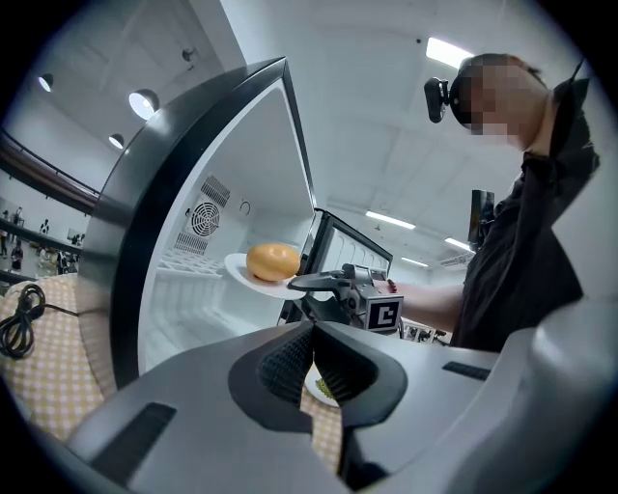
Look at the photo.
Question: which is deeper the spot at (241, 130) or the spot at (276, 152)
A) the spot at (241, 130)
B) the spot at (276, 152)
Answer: B) the spot at (276, 152)

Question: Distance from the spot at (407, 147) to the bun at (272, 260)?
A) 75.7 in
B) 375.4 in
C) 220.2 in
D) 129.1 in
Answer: D) 129.1 in

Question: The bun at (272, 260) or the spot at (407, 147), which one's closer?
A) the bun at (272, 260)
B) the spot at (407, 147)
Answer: A) the bun at (272, 260)

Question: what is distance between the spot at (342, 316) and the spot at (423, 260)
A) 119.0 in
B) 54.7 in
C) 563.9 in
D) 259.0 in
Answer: D) 259.0 in

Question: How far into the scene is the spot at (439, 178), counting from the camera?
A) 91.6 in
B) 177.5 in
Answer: A) 91.6 in

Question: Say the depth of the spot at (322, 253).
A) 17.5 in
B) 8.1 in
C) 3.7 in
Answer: A) 17.5 in

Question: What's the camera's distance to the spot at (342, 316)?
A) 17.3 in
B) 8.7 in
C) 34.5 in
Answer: B) 8.7 in

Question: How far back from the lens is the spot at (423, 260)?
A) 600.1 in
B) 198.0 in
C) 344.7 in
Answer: B) 198.0 in

